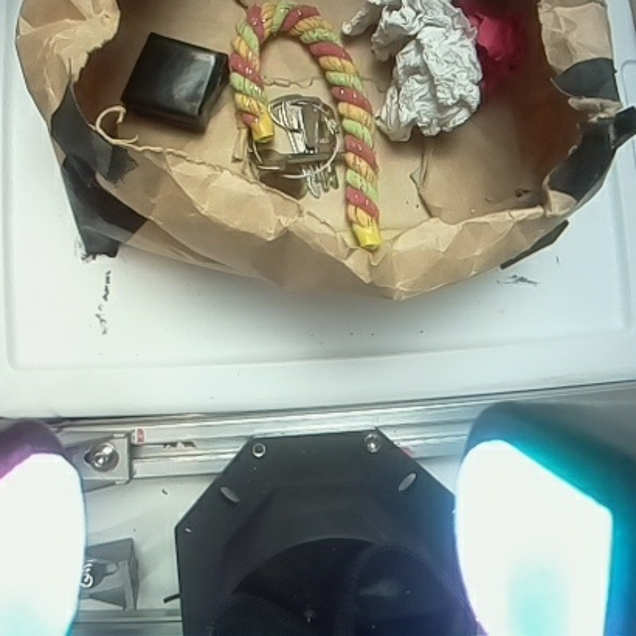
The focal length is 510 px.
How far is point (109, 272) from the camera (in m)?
0.29
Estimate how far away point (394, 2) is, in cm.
25.8
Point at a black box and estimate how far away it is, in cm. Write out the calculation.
Position in the image: (176, 79)
Endpoints: (133, 69), (219, 96)
Size in pixels = √((219 − 133)² + (96 − 69)²) = 90 px
Actual size ≈ 4.9 cm
Distance from the camera = focal length × actual size ÷ size in pixels = 510 × 4.9 ÷ 90 = 27.8 cm
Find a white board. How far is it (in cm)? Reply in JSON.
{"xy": [323, 326], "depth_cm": 28.7}
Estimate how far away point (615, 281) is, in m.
0.28
